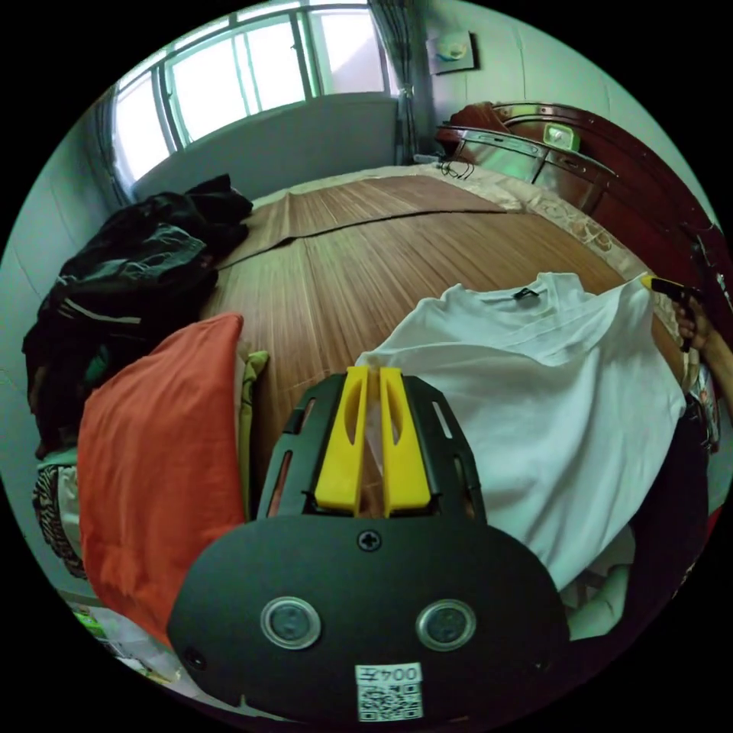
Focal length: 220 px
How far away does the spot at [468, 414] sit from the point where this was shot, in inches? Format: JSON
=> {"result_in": 9.9}
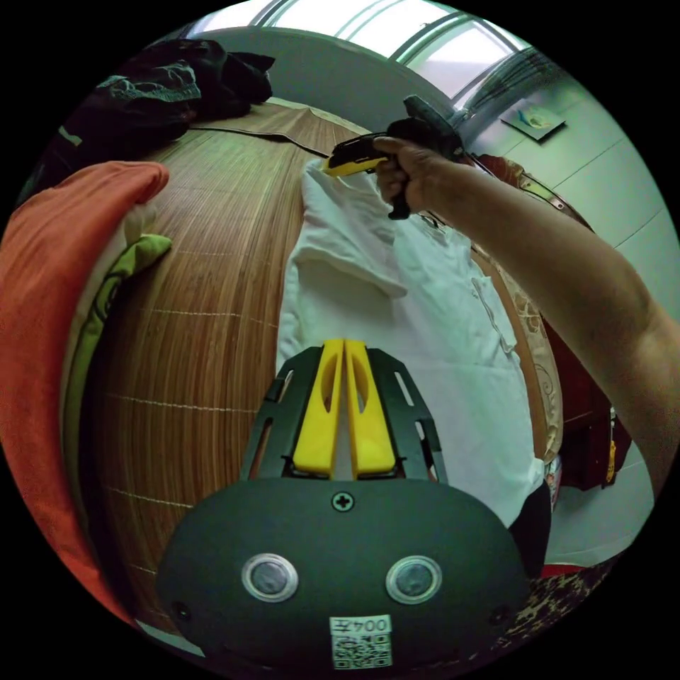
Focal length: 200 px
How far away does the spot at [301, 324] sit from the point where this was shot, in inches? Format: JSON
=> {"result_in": 7.5}
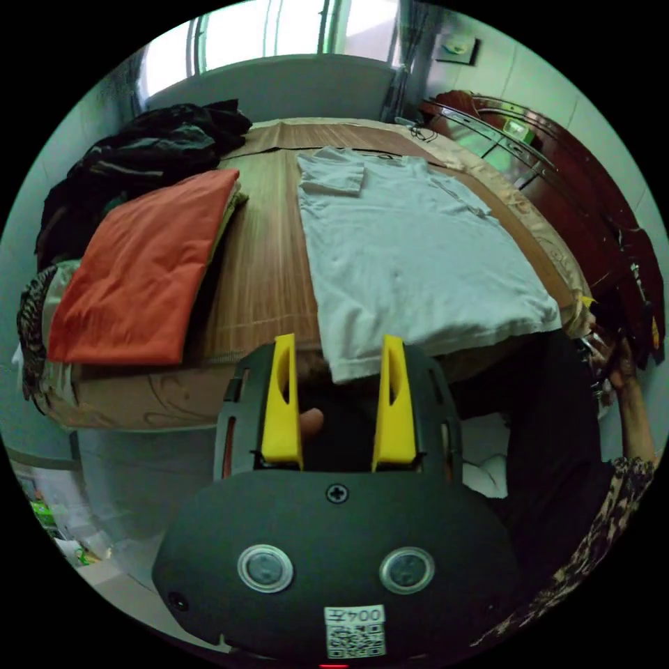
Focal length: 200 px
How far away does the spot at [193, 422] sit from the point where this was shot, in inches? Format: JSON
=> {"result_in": 11.8}
